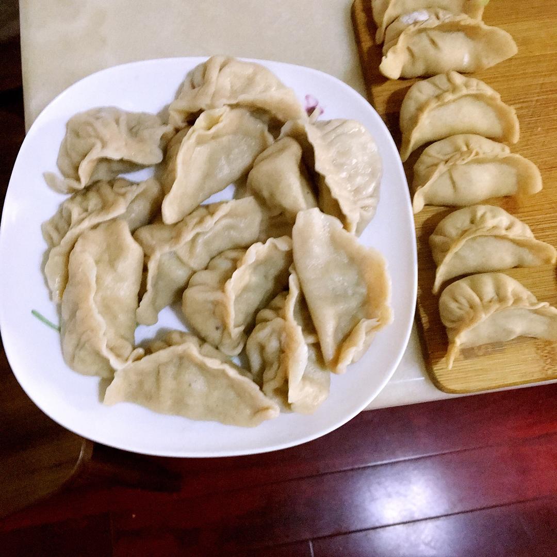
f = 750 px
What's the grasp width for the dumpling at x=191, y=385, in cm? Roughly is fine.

4 centimetres

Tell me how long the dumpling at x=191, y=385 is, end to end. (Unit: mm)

88 millimetres

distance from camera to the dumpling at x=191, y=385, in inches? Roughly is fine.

16 inches

